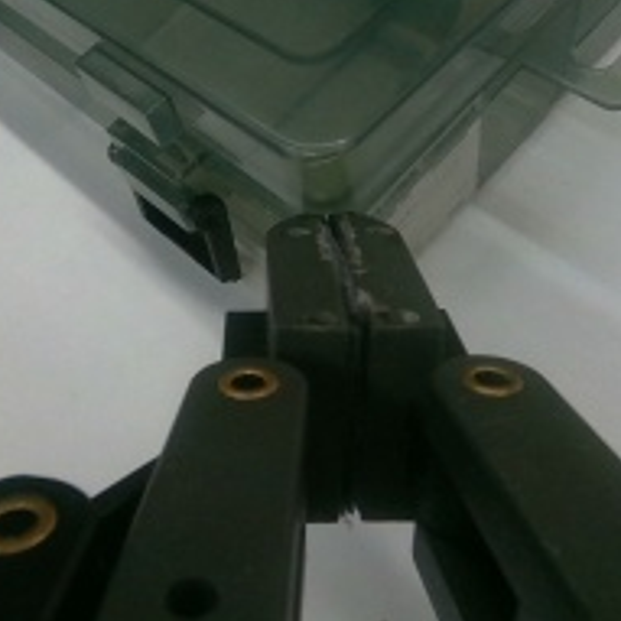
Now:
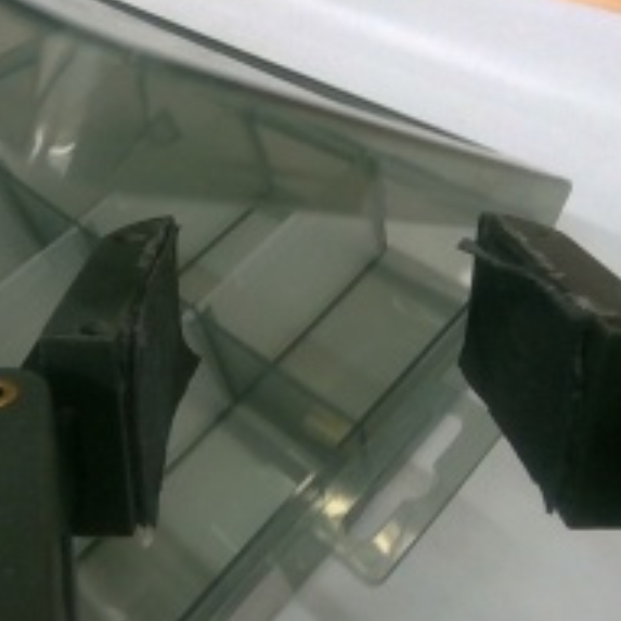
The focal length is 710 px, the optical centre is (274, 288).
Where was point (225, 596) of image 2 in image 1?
[446, 120]
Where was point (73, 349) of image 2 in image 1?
on the gripper
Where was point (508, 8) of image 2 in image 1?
out of view
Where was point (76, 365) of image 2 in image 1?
on the gripper
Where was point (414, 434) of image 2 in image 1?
out of view
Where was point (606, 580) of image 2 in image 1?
out of view
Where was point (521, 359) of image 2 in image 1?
on the gripper
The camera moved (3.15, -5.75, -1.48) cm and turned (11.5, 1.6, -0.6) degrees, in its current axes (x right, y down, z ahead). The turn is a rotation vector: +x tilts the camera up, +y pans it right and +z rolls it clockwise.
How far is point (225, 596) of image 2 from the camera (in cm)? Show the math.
Same point in image 1: (446, 120)
Lens distortion: small
Corrected for the turn = (446, 120) rotated by (-11.5, -1.6, 0.6) degrees = (422, 268)
Parallax in y = 268 - 596 = -328 px
Pixels from centre = 268 - 288 = -20 px
Depth = (focal length * move down - pixels from centre * move ahead) / parallax = (710 * (-5.75) - (-20) * (-1.48)) / (-328) = (-4082.5 - 29.6) / (-328) = -4112.1 / (-328) = 12.5 cm
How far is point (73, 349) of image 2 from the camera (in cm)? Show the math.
Same point in image 1: it moves with the camera, so can't triangulate
Depth by eye ≈ 7.6 cm
